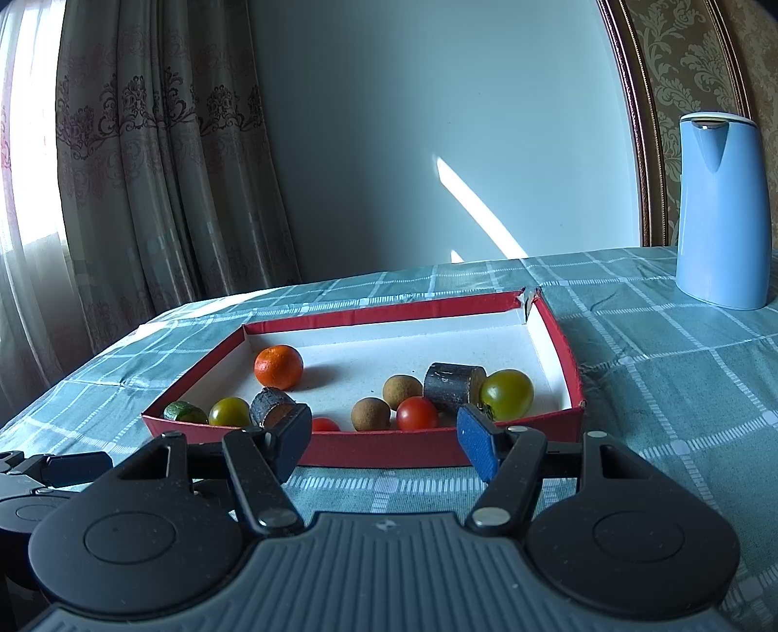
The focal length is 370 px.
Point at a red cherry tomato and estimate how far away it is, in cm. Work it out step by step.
Pixel: (417, 413)
Edge pixels: (396, 414), (437, 411)
Size in the image = sqrt((437 - 396)**2 + (414 - 411)**2) = 41 px
True size ~ 2.6 cm
Distance = focal length * true size / size in the image = 370 * 2.6 / 41 = 23.5 cm
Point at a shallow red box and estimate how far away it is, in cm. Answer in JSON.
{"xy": [352, 349], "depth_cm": 36.3}
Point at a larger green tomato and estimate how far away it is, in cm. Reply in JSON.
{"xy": [506, 391], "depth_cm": 21.1}
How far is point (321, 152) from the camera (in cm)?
118.3
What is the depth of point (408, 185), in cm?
111.2
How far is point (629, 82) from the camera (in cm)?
60.6
